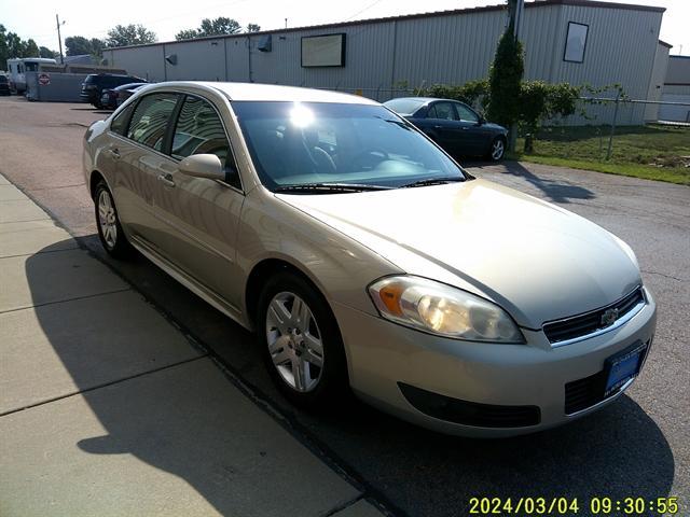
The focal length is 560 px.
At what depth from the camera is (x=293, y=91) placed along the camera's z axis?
3.96 meters

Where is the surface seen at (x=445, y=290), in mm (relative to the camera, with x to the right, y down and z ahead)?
(407, 128, 2256)

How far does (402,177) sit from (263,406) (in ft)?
5.26

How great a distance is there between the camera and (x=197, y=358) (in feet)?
11.1

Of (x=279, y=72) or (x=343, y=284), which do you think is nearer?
(x=343, y=284)

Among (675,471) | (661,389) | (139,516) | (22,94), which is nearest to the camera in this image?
(139,516)

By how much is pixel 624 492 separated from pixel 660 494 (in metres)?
0.15

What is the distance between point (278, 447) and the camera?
2574 millimetres

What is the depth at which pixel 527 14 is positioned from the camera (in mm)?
23203

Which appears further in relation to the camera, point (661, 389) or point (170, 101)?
point (170, 101)

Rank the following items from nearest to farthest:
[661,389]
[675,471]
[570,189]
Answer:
[675,471]
[661,389]
[570,189]

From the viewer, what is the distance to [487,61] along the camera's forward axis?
23750 millimetres

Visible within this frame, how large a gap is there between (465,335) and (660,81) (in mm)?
35284

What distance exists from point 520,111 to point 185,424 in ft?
47.4

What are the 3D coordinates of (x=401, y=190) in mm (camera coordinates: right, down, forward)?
(328, -396, 3234)

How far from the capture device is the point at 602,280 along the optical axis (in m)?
2.54

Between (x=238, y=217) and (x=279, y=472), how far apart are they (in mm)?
1364

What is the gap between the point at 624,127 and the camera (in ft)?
88.7

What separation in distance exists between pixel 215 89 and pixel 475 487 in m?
2.85

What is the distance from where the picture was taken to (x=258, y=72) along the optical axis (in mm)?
36375

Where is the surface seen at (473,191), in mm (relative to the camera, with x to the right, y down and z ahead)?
(802, -420, 3479)

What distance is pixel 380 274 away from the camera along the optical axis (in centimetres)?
235
